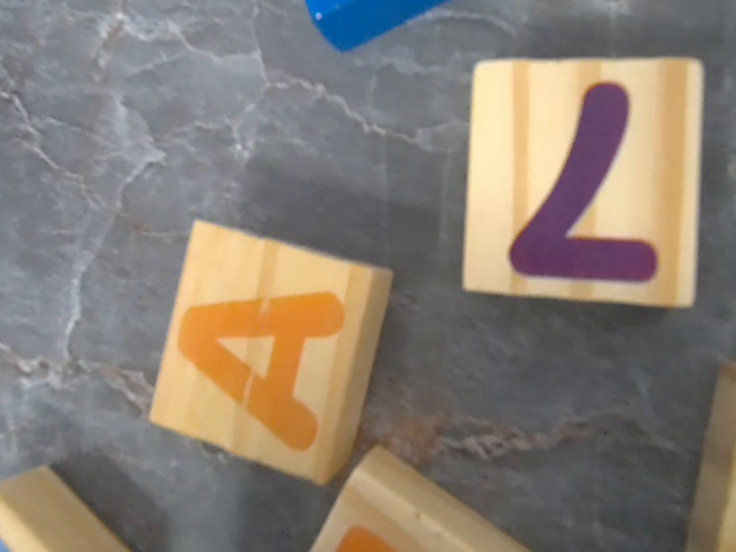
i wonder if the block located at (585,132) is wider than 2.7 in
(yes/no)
no
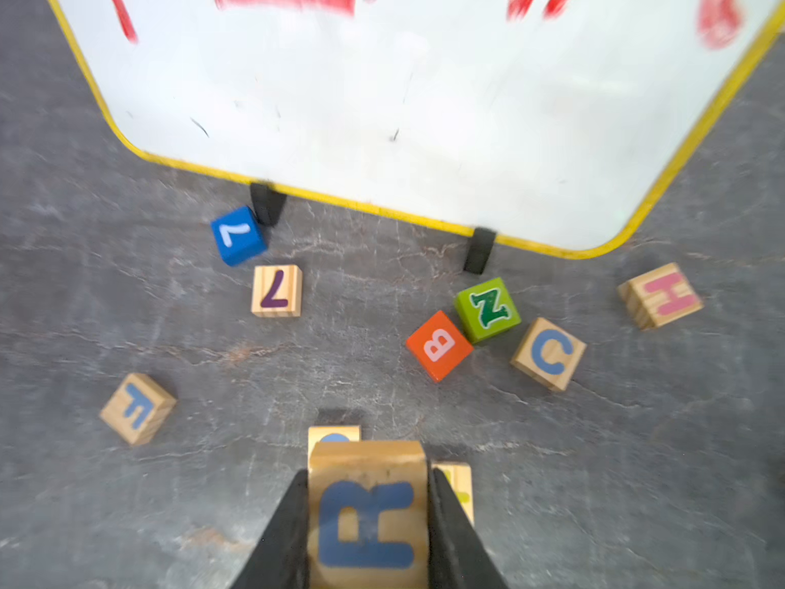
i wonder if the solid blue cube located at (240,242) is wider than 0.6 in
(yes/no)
yes
